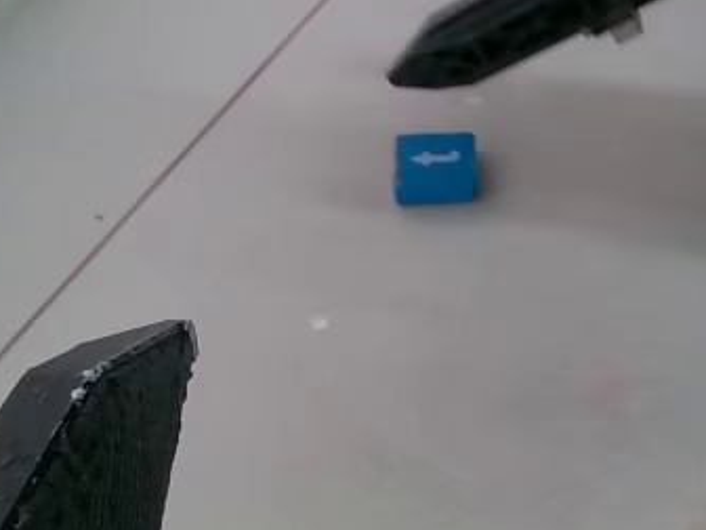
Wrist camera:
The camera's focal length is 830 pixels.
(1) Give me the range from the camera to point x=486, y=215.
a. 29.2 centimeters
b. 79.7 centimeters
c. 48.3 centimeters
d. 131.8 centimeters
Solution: a.
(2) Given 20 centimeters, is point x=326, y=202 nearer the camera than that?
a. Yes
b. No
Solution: b.
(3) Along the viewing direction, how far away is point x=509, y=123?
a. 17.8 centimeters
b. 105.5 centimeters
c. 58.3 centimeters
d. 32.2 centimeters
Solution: d.
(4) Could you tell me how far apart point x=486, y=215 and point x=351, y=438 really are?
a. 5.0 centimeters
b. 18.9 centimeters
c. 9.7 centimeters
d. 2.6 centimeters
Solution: c.
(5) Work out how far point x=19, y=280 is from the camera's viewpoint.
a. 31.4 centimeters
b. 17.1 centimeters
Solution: a.
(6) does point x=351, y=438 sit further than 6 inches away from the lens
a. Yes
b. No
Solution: a.
